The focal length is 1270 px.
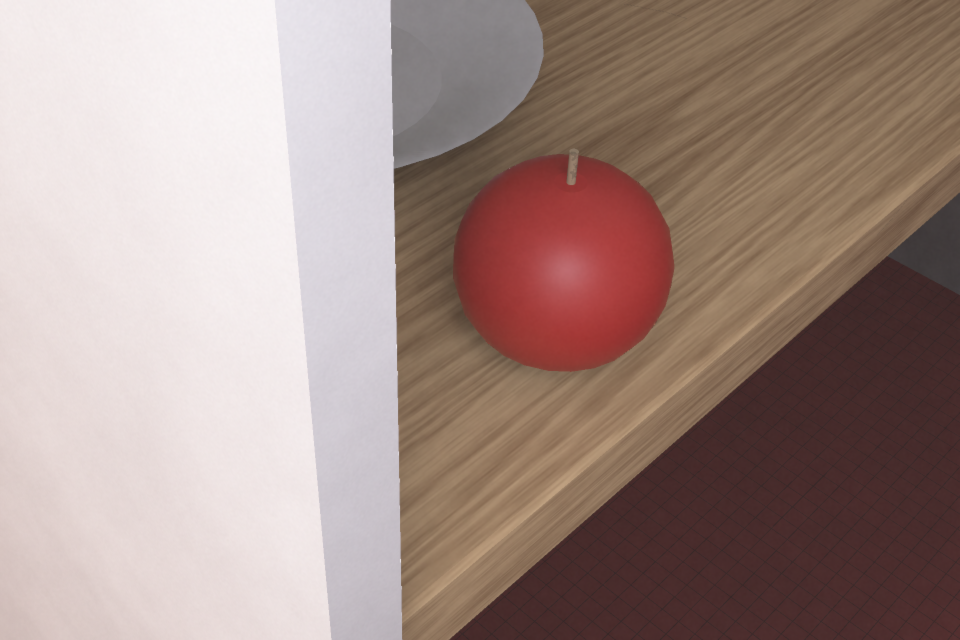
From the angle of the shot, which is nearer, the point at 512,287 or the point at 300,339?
the point at 300,339

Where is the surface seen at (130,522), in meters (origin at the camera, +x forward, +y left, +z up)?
(0.327, 0.090, -0.052)

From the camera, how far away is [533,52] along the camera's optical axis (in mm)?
457

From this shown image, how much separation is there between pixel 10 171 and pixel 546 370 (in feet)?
0.510

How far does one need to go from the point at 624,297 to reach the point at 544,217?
30 millimetres

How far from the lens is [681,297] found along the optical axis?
0.396 meters

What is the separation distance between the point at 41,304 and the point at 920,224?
319 millimetres

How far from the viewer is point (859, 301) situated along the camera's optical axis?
1624 millimetres

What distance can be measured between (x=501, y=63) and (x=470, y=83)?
0.013m

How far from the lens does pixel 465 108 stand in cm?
44.6

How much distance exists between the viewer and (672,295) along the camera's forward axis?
0.396 metres

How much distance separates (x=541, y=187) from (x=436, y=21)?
17.7 centimetres

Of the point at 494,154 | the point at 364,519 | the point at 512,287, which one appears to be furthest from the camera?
the point at 494,154

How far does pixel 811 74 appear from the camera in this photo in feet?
1.611

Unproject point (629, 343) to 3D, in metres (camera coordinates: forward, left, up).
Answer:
(0.349, -0.041, -0.006)

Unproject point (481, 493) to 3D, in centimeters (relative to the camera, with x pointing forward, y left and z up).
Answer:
(33.7, 0.0, -4.6)

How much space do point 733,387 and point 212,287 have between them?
0.227 m

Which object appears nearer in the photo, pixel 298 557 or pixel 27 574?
pixel 298 557

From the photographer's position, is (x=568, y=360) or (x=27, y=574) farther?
(x=27, y=574)

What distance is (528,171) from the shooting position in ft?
1.140

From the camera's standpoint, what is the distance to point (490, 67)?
0.464m

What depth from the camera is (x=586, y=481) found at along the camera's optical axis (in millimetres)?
352

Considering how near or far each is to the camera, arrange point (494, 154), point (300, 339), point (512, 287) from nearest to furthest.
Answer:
point (300, 339) < point (512, 287) < point (494, 154)
